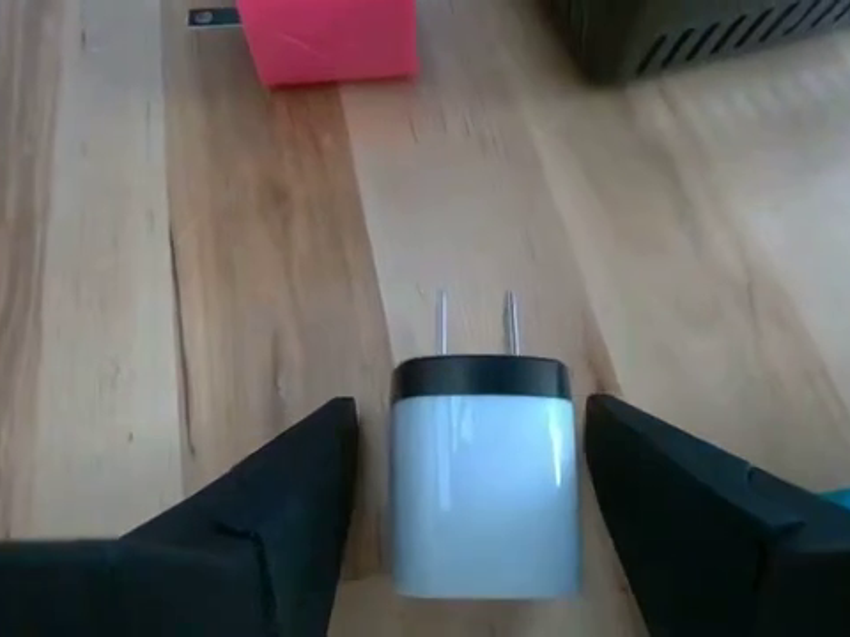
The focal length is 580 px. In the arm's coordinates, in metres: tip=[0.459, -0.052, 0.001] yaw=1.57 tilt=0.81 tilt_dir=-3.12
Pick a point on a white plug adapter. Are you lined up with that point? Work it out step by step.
White plug adapter: at (486, 487)
Where the gripper would land if it went straight down: (482, 417)
Error right in the picture ≈ -0.002 m
Error up in the picture ≈ -0.017 m
Picture right, in the arm's axes = (cos(yaw), sin(yaw)) = (cos(1.57), sin(1.57)) = (0.001, 1.000)
Picture up, in the arm's axes = (-sin(yaw), cos(yaw)) = (-1.000, 0.001)
Move = error right × picture right + error up × picture up = -0.002 × (0.001, 1.000) + (-0.017) × (-1.000, 0.001) = (0.017, -0.002) m
Goal = tip + move = (0.459, -0.052) + (0.017, -0.002) = (0.476, -0.054) m
Length of the move = √(0.017² + (-0.002)²) = 0.017 m
Lined up (within 0.02 m)? 0.017 < 0.02, so yes
